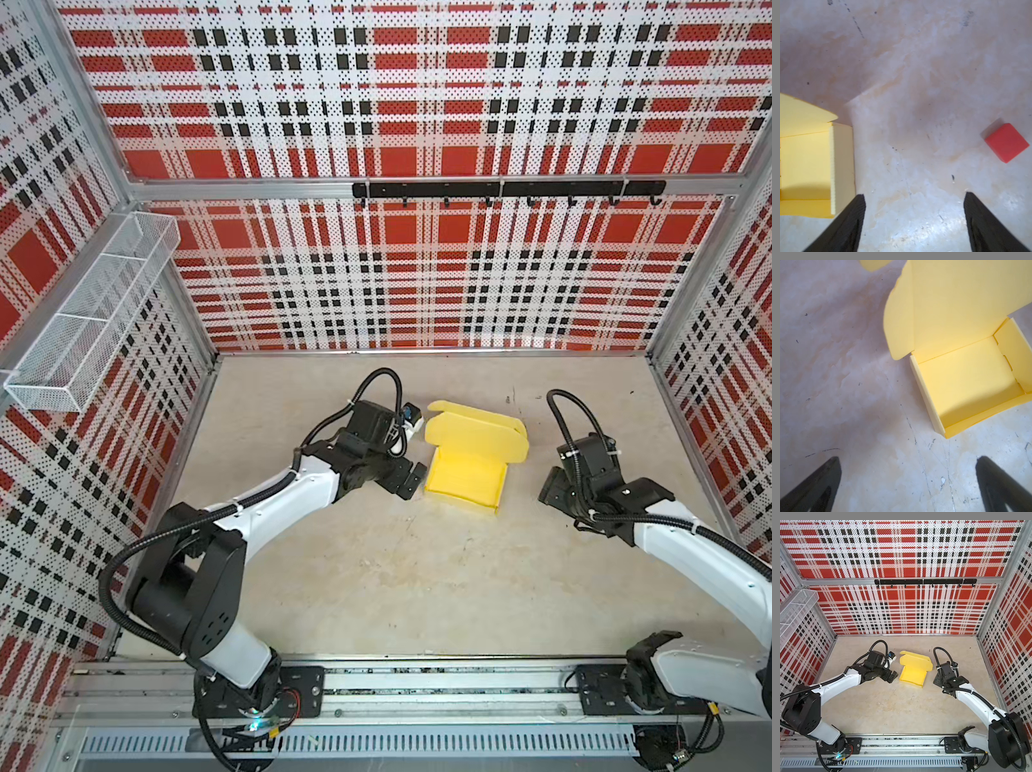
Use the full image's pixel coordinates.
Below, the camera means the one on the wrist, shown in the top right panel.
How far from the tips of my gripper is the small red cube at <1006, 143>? 12.3 centimeters.
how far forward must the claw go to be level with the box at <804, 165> 11.7 centimeters.
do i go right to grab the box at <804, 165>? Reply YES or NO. NO.
